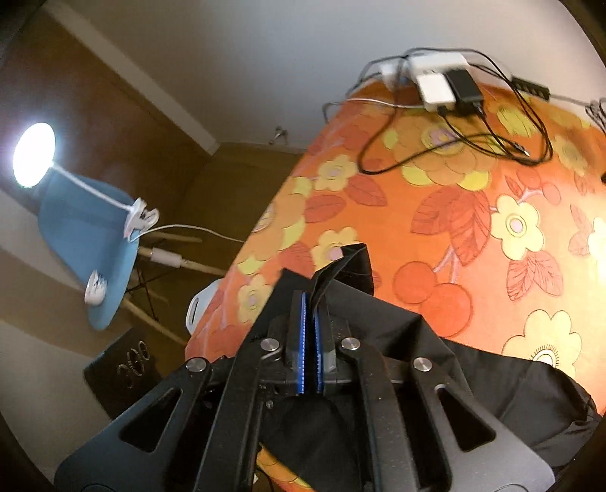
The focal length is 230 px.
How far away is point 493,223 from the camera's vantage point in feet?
0.57

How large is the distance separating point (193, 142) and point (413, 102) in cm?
134.7

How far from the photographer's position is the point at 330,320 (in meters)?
0.09

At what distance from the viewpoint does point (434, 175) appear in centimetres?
23.1

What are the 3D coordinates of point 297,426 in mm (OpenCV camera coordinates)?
(-6, 189, 182)

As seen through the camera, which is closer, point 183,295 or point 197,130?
point 183,295

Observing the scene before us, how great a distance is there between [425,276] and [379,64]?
33.0 cm

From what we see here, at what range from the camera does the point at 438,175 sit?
22.8 centimetres

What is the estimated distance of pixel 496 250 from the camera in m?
0.16

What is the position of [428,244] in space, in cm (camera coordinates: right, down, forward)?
(12.2, 0.4, 20.6)

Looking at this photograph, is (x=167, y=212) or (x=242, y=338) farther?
(x=167, y=212)

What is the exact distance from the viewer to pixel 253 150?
1.13 m

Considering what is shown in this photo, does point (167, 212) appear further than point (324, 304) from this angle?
Yes

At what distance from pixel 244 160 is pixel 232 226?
1.298 ft

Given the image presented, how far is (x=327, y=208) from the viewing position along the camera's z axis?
292 mm

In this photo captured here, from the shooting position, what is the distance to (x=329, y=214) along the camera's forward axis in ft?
0.94

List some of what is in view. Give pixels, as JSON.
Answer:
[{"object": "pants", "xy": [379, 322]}, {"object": "blue chair", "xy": [87, 242]}, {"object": "clip lamp", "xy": [34, 155]}]

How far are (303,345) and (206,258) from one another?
0.96 meters
